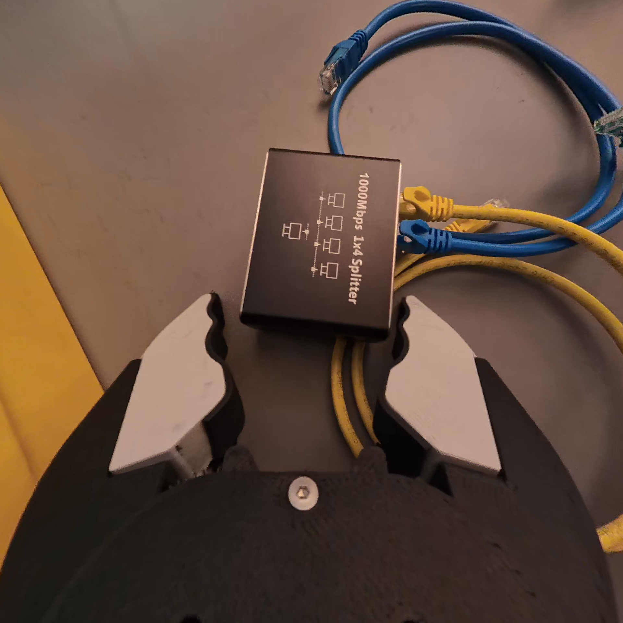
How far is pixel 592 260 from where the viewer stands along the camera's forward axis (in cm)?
14.6

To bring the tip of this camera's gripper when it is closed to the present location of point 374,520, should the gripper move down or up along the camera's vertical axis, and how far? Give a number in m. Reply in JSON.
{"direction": "down", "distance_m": 0.046}

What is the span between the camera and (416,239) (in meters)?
0.117

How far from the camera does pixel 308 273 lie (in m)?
0.109

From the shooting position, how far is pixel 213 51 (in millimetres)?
174

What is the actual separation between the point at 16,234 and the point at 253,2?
214 millimetres

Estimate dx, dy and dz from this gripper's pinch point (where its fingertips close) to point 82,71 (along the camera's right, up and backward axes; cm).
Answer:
(-14.9, 14.8, -2.7)

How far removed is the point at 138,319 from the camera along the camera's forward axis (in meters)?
0.140

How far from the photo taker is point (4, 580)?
0.043 metres

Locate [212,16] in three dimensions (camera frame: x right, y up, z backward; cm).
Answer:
(-6.8, 20.3, -18.0)

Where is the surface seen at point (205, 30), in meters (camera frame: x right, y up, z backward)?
(-0.072, 0.191, -0.177)

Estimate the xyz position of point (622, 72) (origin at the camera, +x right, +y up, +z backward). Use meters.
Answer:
(0.203, 0.156, -0.171)

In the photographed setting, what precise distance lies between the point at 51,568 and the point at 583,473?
0.642 feet

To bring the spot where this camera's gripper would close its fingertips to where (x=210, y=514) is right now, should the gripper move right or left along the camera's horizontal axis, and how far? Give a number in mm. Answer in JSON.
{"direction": "left", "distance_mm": 18}

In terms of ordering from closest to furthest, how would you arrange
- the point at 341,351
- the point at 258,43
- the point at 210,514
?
the point at 210,514, the point at 341,351, the point at 258,43

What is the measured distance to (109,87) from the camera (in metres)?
0.169

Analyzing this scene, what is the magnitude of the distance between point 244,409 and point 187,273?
3.16 inches

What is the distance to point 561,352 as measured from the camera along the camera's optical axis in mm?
137

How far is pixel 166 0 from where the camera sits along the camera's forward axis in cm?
18.2

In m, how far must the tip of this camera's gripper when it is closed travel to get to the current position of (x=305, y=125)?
0.109

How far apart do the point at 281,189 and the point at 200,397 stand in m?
0.091

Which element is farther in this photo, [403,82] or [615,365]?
[403,82]

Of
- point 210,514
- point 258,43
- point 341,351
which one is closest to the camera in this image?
point 210,514

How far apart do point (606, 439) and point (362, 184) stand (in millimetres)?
172

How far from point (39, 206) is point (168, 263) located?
0.086 metres

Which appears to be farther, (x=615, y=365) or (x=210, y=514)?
(x=615, y=365)
